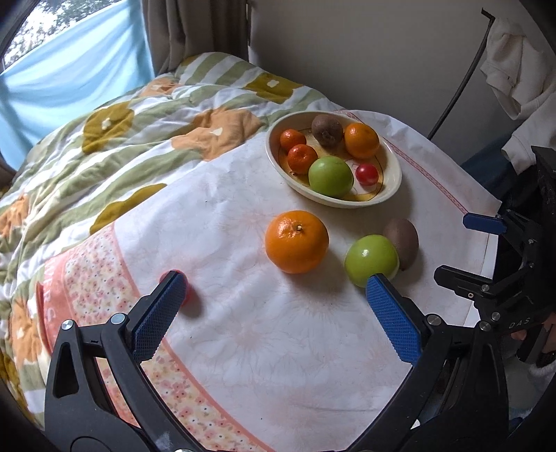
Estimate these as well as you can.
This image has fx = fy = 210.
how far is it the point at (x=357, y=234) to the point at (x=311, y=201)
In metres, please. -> Approx. 0.07m
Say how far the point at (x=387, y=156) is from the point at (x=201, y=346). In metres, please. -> Approx. 0.35m
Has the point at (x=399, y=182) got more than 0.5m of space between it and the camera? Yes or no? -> No
